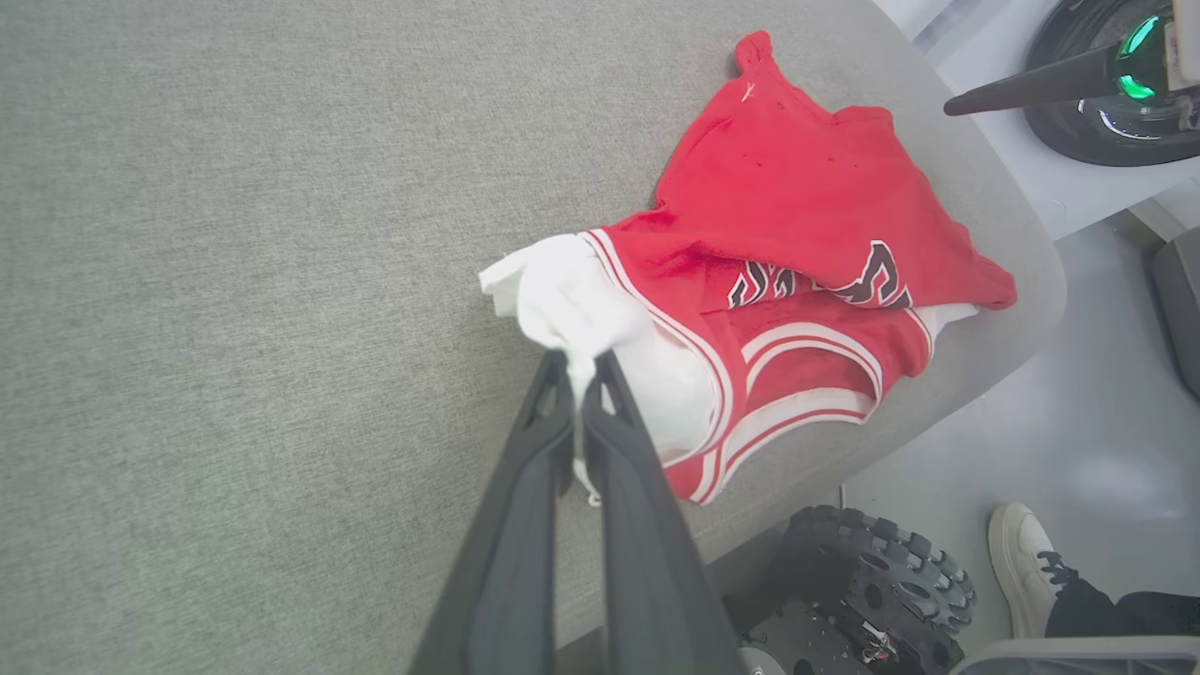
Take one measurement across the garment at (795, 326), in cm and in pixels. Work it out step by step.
True span ≈ 21.1 cm
Endpoints: (662, 177), (871, 410)
Span in the image = sqrt((871 - 662)^2 + (410 - 177)^2) = 313 px
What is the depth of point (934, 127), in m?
0.473
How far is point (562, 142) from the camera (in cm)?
27.5
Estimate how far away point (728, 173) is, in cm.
29.9
